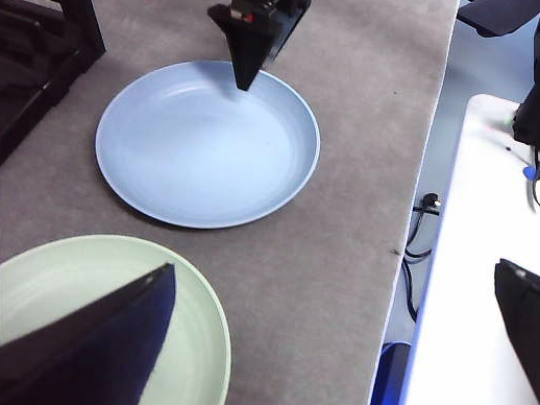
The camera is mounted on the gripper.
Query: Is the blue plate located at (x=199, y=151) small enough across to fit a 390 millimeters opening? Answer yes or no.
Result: yes
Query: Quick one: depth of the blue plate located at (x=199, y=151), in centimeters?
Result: around 45.6 centimeters
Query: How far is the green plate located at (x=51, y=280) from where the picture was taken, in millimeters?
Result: around 356 millimeters
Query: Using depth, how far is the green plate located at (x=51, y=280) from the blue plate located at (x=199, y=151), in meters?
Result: around 0.165 meters
